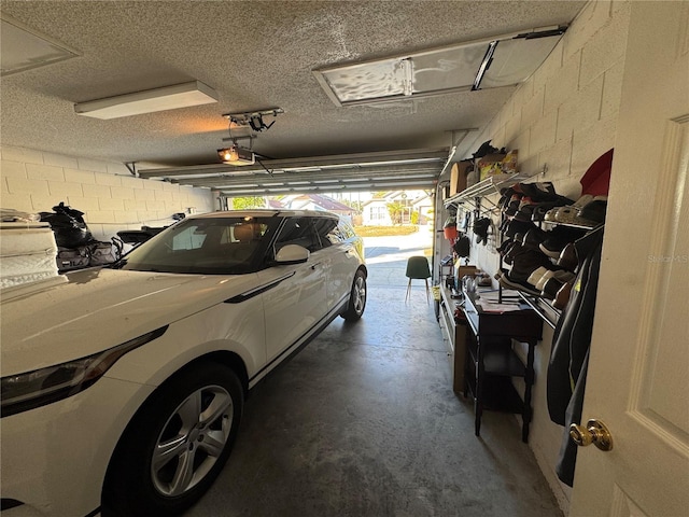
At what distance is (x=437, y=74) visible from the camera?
2.02 metres

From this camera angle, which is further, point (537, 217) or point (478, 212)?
point (478, 212)

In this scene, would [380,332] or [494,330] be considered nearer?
[494,330]

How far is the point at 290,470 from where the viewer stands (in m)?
1.68

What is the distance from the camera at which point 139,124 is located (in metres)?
3.11

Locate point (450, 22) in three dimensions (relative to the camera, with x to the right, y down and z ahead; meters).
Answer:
(0.57, -1.27, 1.47)

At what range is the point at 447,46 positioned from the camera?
1.65 meters

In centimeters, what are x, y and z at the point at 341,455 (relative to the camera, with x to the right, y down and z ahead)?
(-2, 126, 177)

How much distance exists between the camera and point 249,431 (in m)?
1.98

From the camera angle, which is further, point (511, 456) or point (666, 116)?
point (511, 456)

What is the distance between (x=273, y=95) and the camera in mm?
2393

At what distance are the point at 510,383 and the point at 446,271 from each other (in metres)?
3.03

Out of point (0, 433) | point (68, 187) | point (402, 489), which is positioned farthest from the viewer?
point (68, 187)

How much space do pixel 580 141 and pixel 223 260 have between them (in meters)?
2.30

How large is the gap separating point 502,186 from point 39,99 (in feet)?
12.9

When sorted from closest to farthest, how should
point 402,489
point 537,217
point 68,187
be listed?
point 537,217
point 402,489
point 68,187

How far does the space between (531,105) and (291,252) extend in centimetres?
206

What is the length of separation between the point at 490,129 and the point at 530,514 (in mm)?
3317

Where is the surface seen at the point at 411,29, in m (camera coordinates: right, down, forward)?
(0.37, -1.27, 1.53)

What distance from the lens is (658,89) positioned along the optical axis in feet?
1.95

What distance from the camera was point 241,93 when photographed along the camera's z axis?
233 centimetres

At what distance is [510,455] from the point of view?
1.75 metres

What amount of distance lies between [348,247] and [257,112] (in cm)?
186
